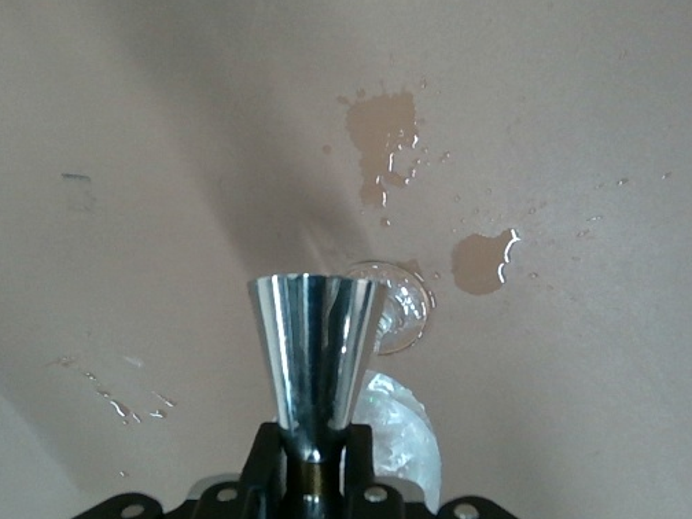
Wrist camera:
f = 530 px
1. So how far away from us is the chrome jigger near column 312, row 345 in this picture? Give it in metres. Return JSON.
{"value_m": 0.139}
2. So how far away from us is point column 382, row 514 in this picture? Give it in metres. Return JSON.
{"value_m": 0.109}
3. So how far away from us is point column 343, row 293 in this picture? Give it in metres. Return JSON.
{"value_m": 0.139}
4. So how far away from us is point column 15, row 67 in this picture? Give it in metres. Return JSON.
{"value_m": 0.321}
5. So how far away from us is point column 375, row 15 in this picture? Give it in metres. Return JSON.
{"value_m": 0.284}
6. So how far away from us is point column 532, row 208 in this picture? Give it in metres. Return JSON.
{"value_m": 0.312}
